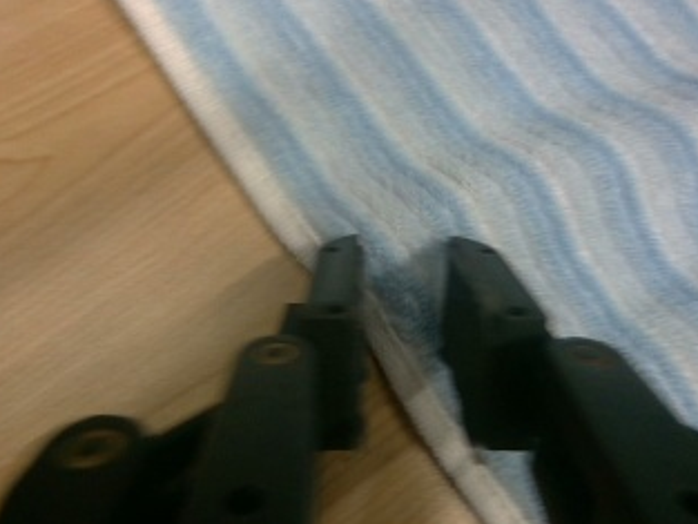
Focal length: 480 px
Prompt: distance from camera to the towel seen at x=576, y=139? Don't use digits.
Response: five inches

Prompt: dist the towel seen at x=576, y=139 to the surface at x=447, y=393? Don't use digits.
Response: three inches

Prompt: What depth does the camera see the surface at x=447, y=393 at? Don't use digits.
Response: four inches

